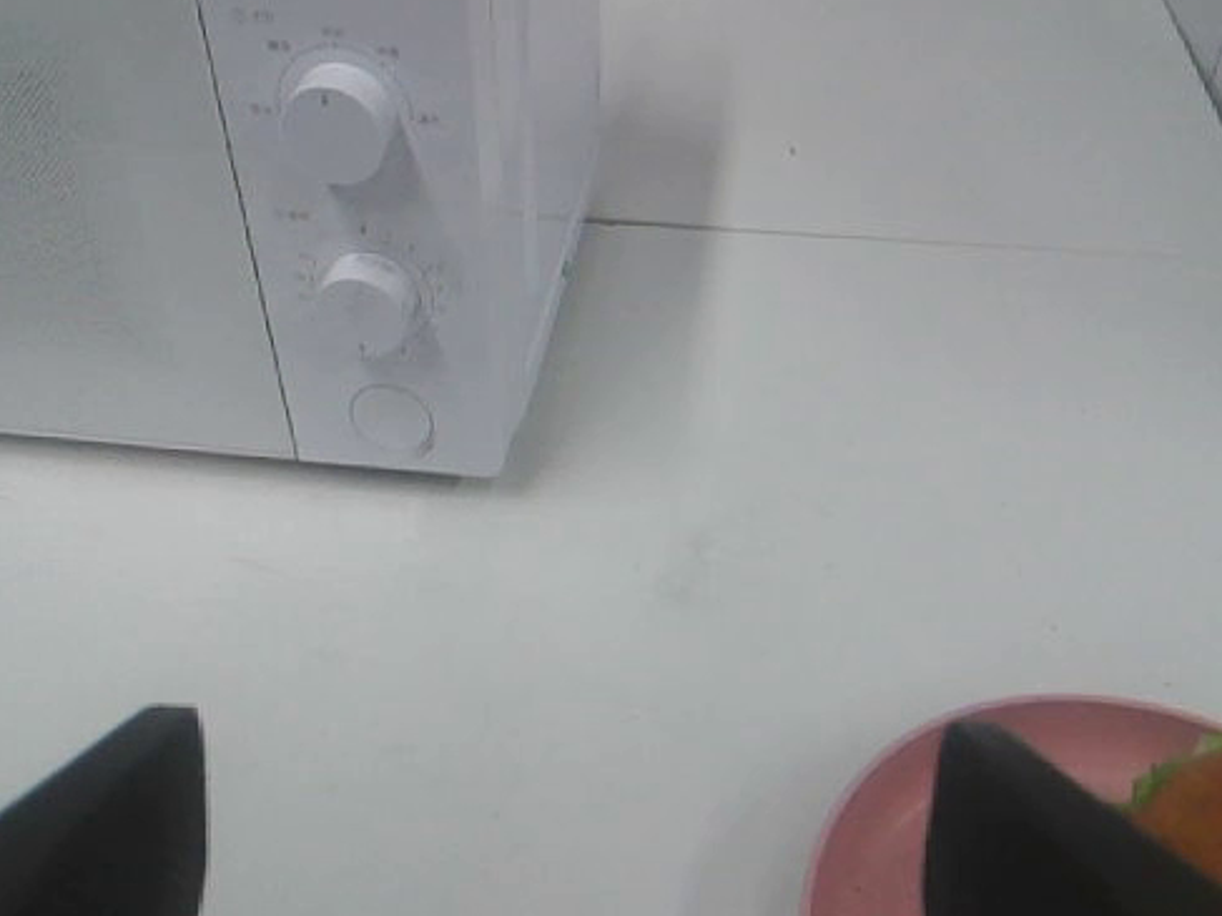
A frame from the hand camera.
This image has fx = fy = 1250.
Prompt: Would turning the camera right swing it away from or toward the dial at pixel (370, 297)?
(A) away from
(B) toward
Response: A

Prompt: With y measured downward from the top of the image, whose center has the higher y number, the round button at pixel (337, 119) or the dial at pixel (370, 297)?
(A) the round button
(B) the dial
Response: B

